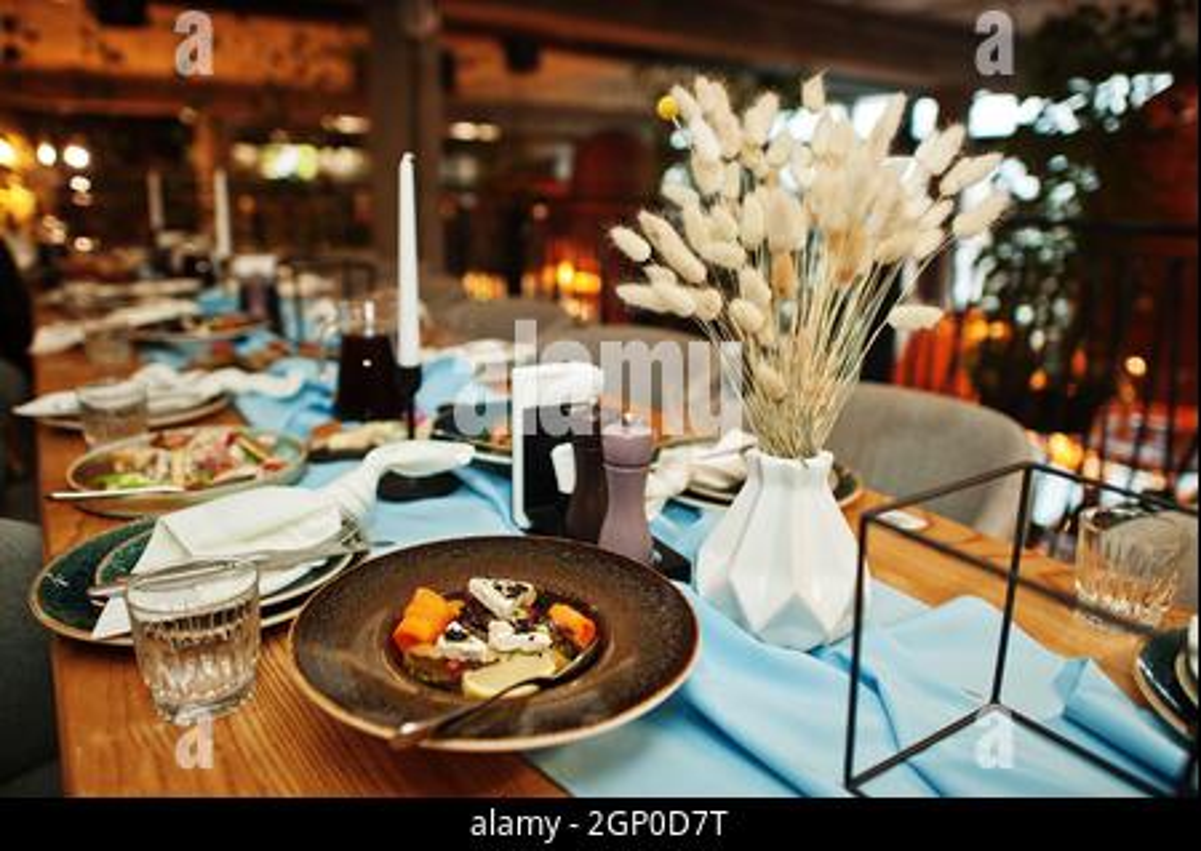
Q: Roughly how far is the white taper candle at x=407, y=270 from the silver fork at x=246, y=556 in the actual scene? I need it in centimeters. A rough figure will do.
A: 32 centimeters
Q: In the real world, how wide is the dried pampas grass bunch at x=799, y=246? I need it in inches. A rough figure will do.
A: 9 inches
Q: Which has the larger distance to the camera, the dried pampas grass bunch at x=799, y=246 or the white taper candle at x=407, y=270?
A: the white taper candle
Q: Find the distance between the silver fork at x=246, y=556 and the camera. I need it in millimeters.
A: 909 millimeters
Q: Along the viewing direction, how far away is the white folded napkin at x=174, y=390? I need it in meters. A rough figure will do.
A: 1.54 meters
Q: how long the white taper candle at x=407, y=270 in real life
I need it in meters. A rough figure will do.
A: 0.20 meters
